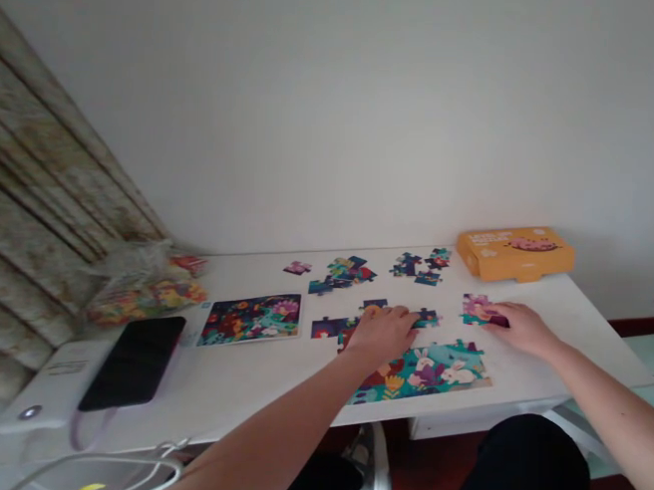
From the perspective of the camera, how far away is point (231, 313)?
0.621m

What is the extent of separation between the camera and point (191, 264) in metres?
0.733

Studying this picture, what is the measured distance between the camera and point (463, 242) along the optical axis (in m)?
0.638

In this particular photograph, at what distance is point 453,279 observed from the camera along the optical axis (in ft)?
1.977

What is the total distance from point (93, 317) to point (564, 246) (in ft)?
2.901

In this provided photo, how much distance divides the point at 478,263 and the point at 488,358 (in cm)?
24.2

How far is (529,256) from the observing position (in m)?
0.564

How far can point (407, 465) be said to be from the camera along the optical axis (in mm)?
1304

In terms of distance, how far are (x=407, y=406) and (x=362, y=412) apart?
0.061m

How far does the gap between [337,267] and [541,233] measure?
473 mm

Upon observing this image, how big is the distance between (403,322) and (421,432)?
498mm

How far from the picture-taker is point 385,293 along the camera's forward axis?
0.602 m

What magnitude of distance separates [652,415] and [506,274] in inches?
14.93

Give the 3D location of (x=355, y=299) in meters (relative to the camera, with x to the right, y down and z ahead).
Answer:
(0.056, 0.140, 0.598)

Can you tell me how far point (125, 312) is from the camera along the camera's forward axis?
62.7 centimetres

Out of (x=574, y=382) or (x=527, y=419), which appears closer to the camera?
(x=574, y=382)

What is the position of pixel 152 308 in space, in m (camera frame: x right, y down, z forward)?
(-0.285, 0.150, 0.636)

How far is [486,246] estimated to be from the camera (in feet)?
1.961

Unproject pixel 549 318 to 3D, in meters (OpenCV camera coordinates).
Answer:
(0.405, 0.180, 0.477)
